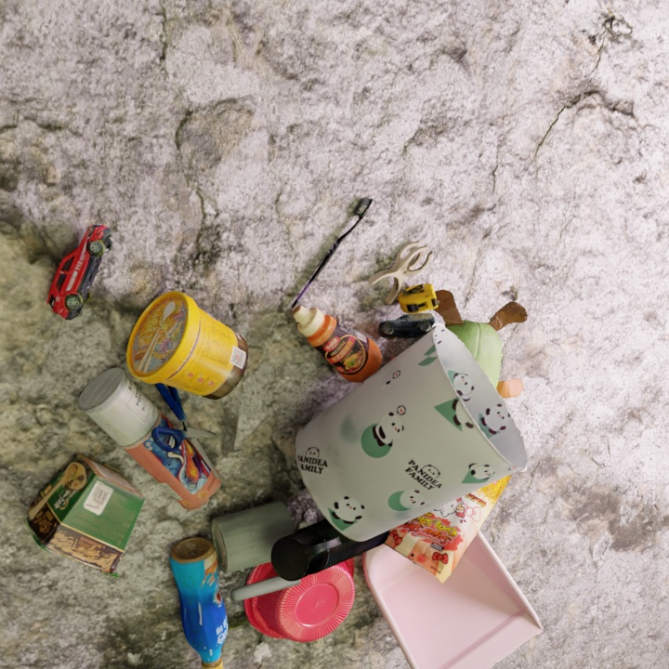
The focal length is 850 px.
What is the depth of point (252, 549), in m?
1.175
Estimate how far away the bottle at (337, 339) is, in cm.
120.1
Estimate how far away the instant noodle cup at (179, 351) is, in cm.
107.7
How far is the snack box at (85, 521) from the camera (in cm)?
107.5
